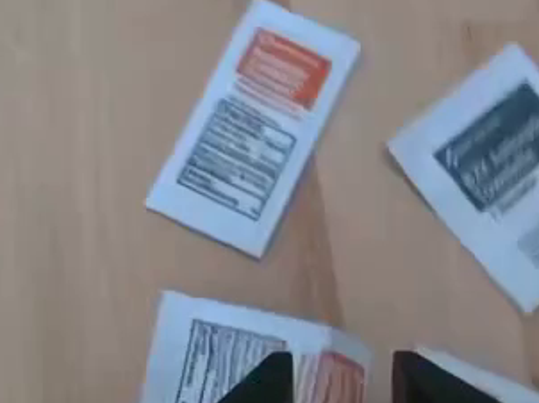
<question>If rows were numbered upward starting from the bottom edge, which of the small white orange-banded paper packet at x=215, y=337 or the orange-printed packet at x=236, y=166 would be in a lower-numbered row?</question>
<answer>the small white orange-banded paper packet</answer>
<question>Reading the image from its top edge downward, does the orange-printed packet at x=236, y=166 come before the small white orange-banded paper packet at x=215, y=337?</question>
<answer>yes</answer>
